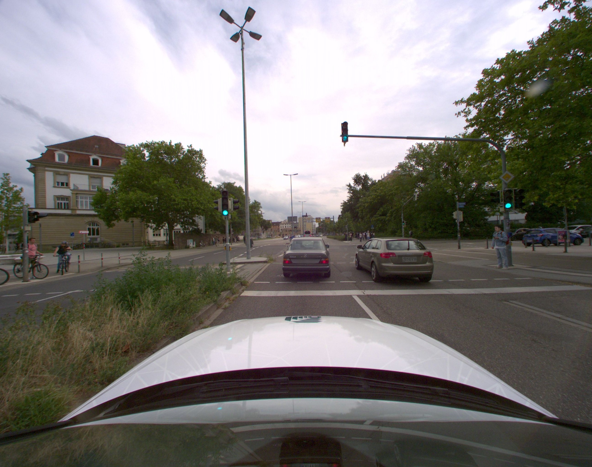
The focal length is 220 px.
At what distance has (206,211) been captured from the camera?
106 ft

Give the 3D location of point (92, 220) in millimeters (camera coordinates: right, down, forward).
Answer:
(-36350, -1997, 38809)

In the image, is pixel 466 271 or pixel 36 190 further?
pixel 36 190

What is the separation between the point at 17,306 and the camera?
18.3 ft

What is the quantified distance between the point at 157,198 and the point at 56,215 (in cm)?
1860

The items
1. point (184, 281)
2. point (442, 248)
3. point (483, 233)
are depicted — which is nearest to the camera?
point (184, 281)

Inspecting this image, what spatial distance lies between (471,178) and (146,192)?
43.2 metres

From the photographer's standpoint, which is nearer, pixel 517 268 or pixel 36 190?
pixel 517 268

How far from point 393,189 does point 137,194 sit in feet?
136

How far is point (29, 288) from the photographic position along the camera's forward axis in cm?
848

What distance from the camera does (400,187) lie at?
1459 inches

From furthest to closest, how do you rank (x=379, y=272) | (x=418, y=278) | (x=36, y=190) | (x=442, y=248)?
1. (x=36, y=190)
2. (x=442, y=248)
3. (x=418, y=278)
4. (x=379, y=272)

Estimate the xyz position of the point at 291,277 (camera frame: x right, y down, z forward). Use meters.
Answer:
(-0.31, 1.59, 7.81)

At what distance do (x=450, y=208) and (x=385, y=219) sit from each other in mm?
10832

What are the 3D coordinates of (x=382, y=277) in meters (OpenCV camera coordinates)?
(2.45, 1.34, 6.62)

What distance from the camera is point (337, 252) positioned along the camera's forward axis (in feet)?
58.2

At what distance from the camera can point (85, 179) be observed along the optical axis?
134 feet

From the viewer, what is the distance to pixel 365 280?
724cm

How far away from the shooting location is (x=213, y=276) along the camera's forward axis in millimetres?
5560

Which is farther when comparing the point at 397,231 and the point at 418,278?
the point at 397,231

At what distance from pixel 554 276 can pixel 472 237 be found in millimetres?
30546

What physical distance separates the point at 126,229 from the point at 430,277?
5030 cm

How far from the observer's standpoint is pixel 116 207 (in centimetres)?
2892
